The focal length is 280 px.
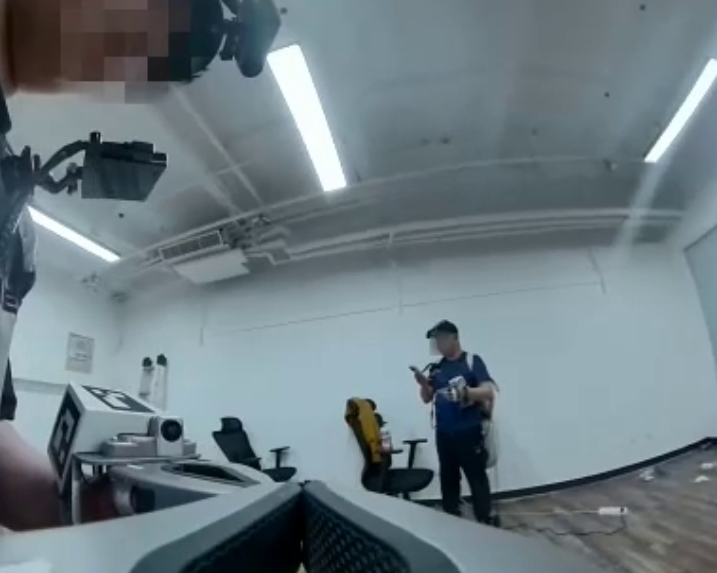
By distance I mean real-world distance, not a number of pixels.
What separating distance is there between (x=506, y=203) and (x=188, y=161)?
3.660m

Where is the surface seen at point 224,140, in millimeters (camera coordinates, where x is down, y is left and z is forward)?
(-1519, 1274, 2601)

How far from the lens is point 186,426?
10.160 ft

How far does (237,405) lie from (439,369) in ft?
8.167

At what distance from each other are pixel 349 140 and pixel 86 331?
185.95 inches

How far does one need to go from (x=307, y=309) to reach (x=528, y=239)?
2921 mm

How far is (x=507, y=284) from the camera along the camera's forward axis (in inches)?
130.15

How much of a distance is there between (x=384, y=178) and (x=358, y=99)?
0.823 metres

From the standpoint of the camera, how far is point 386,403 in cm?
293.2

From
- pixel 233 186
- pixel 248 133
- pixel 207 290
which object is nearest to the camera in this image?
pixel 248 133

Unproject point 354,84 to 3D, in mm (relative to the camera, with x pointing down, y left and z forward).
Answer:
(-1862, -25, 2463)

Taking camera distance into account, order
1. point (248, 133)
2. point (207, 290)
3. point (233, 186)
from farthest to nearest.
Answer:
point (207, 290)
point (233, 186)
point (248, 133)

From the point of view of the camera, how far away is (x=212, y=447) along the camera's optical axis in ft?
9.626

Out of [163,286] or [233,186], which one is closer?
[233,186]

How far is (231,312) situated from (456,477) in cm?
331.2

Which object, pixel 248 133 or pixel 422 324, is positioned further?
pixel 422 324

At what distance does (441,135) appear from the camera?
3.098 meters

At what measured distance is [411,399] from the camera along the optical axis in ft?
9.564

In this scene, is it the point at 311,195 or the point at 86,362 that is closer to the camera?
the point at 311,195

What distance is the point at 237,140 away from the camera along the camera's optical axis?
2.645 m

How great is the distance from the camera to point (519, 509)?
6.631 feet

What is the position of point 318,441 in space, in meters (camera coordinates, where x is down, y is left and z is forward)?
(1.715, 0.403, 2.837)

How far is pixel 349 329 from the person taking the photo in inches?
131.29
